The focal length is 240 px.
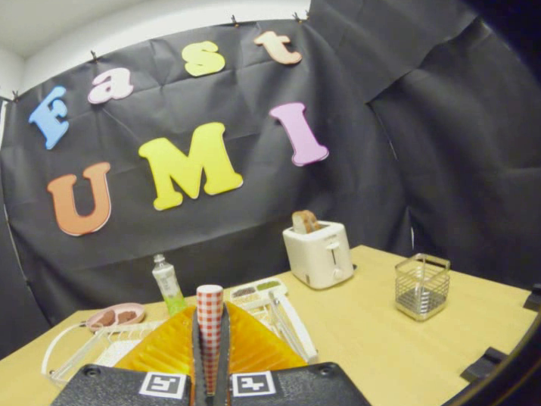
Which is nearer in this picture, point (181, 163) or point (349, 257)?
point (349, 257)

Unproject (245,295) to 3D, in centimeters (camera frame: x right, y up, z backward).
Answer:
(-6.1, -30.3, -65.1)

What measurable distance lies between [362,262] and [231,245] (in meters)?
0.470

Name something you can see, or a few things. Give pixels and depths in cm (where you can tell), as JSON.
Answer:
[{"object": "table", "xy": [387, 363]}, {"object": "rack", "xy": [286, 313]}, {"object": "wire basket", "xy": [422, 285]}, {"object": "toaster", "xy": [318, 255], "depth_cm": 58.7}, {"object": "orange plate", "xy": [168, 348]}]

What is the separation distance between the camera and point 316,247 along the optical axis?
58.9 cm

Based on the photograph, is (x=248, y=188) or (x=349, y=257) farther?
(x=248, y=188)

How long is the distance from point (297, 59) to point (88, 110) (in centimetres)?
100.3

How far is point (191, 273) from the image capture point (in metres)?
0.840

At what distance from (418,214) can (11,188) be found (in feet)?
6.272

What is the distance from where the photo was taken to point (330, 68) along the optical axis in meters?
0.995

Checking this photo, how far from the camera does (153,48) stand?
838 millimetres

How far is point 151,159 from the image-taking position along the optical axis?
0.829 meters

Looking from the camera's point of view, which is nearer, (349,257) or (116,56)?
(349,257)

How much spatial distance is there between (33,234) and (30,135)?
0.568 metres

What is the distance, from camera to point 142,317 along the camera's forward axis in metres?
0.567

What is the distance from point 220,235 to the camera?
2.861 ft

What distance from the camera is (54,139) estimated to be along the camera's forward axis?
2.368 feet

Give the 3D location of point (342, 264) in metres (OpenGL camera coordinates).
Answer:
(0.189, -0.173, -0.583)
